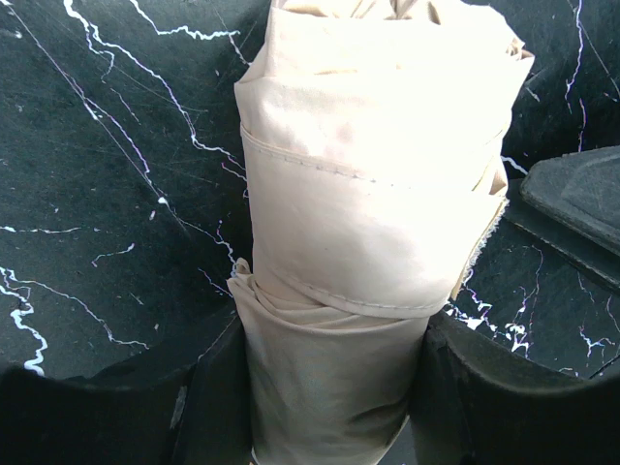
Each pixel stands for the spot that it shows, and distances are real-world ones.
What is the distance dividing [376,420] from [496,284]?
11.2 cm

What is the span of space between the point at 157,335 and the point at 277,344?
0.064 metres

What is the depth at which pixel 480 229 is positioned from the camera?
97 mm

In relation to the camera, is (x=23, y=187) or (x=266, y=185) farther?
(x=23, y=187)

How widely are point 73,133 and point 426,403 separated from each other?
0.111 m

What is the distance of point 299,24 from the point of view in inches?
3.26

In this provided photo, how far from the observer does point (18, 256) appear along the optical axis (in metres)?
0.122

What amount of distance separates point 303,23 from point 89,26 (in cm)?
5.9

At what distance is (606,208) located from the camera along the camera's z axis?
12.1 centimetres

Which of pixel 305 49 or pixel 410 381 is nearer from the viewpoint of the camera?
pixel 305 49

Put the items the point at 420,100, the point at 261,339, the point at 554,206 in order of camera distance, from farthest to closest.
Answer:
the point at 554,206, the point at 261,339, the point at 420,100

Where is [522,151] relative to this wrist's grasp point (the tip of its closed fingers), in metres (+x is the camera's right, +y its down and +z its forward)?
(0.079, -0.052, 0.015)

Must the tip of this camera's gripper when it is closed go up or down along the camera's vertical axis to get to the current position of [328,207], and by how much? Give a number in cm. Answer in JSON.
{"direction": "up", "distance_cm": 2.4}

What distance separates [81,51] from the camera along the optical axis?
0.107 metres

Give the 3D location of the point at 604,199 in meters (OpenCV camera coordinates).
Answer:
(0.090, -0.010, 0.122)

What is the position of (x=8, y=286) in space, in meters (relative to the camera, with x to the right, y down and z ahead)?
(-0.086, 0.015, 0.124)

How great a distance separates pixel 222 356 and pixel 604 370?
0.281 meters

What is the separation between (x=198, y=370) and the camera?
0.074 meters

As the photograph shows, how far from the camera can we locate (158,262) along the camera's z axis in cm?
13.5

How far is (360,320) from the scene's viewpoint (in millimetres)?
94

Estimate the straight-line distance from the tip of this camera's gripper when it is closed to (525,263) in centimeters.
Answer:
10.4

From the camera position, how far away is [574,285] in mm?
210

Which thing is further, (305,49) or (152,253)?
(152,253)

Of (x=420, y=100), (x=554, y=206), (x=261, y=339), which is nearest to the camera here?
(x=420, y=100)

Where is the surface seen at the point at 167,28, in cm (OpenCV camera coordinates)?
(-3.7, -5.3, 11.1)

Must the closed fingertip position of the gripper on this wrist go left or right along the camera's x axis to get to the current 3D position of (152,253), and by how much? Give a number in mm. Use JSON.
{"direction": "left", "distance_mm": 56}

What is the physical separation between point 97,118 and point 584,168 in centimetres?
14.2
